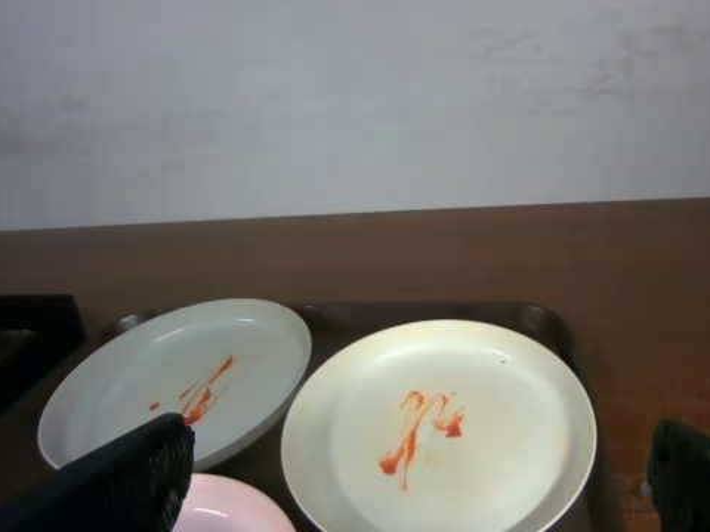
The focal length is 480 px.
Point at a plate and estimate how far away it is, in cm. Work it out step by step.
Position in the image: (440, 441)
Edges: (284, 426), (595, 426)
Apparent size = 595 - 284 = 311 px
True size ≈ 18.6 cm
Depth = focal length × true size / apparent size = 480 × 18.6 / 311 = 28.7 cm
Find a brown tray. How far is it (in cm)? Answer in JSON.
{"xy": [340, 324], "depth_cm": 42.2}
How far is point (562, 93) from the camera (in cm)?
55.2
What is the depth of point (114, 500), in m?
0.072
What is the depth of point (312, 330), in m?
0.422
